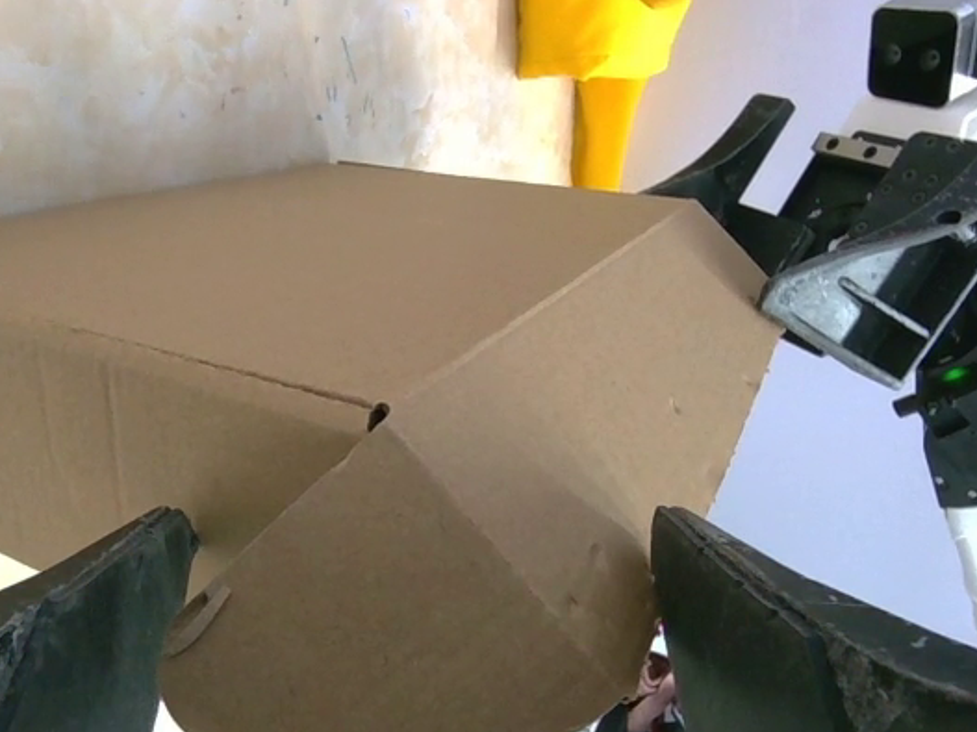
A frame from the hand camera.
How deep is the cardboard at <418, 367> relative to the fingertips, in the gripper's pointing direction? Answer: 0.015 m.
